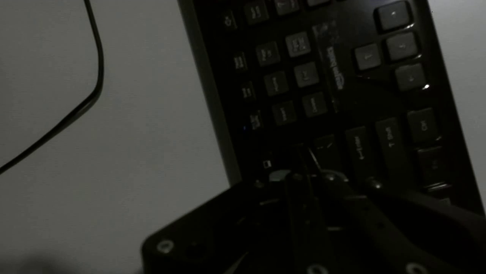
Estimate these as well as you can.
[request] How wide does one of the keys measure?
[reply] Around 14 mm.
